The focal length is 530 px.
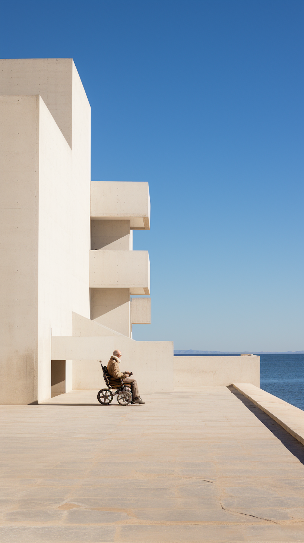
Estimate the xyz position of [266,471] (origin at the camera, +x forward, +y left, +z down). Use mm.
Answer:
(5906, -1271, 2212)

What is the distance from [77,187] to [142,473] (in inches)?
626

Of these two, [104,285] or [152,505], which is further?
[104,285]

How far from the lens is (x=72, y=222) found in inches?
762

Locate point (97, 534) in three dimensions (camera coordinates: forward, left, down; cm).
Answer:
(395, 40, 195)

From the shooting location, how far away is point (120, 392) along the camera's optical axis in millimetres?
13062

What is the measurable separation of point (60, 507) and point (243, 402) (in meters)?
10.3

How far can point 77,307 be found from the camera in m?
20.7

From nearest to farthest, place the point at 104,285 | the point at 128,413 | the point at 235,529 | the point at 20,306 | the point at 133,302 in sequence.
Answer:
the point at 235,529, the point at 128,413, the point at 20,306, the point at 104,285, the point at 133,302

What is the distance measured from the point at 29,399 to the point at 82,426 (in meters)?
4.29

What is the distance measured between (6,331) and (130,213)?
11659 mm

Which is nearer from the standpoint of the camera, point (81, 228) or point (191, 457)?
point (191, 457)

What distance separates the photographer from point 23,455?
696cm

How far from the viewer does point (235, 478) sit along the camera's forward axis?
221 inches

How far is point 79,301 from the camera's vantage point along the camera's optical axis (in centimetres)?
2108

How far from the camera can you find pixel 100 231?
25.2 metres

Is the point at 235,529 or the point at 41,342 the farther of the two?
the point at 41,342

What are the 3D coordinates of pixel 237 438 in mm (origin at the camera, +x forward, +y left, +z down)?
(8195, -1314, 2564)

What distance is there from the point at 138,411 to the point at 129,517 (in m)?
7.91

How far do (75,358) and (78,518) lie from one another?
11.0 meters

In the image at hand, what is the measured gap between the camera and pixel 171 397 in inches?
637

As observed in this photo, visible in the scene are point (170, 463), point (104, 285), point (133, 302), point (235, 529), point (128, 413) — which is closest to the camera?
point (235, 529)

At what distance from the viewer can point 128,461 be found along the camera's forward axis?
650 cm
